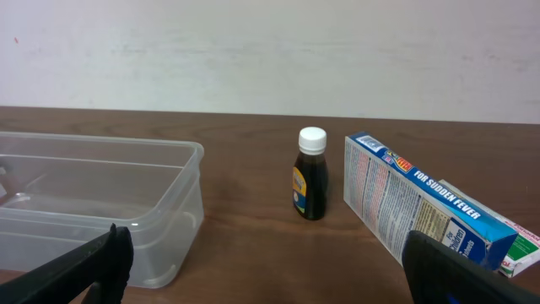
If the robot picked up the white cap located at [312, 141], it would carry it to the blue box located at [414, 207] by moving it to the right in the frame.
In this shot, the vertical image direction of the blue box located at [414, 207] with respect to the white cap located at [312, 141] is down.
